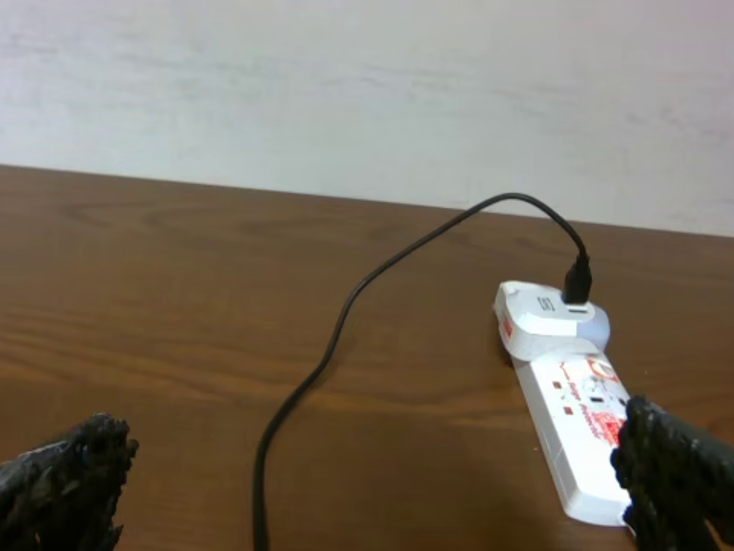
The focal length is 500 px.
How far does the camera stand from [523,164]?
0.594 m

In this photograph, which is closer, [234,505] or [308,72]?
[234,505]

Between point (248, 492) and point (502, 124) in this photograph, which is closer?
point (248, 492)

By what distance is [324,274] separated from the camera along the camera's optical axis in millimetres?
458

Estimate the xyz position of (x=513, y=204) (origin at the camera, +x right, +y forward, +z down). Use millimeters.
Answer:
(180, 617, -88)

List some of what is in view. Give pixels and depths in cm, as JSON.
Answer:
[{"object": "charger", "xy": [577, 282], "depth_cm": 34.6}, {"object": "white adaptor", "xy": [545, 311], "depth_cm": 33.7}, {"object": "socket", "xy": [569, 421], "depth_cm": 29.8}, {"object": "pale wall", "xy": [363, 77], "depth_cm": 54.6}]

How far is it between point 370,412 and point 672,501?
0.823ft

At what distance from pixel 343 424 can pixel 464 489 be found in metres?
0.080

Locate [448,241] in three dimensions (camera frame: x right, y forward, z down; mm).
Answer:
(88, 536, -37)

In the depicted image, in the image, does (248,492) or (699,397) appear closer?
(248,492)

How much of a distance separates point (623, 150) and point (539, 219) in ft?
0.398

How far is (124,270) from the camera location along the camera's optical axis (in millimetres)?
434

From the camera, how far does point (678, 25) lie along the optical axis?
20.21 inches

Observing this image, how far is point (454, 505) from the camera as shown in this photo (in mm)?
268

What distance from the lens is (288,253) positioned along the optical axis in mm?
486

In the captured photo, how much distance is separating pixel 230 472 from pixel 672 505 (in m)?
0.240

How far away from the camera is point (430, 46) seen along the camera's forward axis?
0.530m

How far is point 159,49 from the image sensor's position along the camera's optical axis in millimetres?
531
